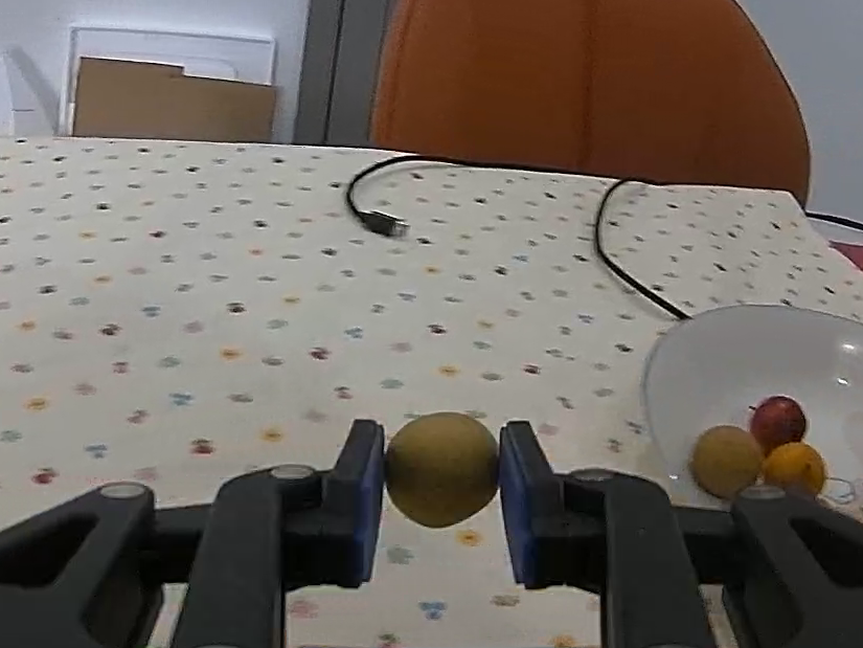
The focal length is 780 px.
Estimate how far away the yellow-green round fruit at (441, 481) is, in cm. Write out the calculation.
True size ~ 2.2 cm
Edges: (441, 412), (441, 528)
Apparent size = 528 - 412 = 116 px
Distance from the camera = focal length * true size / apparent size = 780 * 2.2 / 116 = 14.8 cm
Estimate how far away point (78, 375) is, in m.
0.275
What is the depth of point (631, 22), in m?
0.727
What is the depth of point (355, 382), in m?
0.306
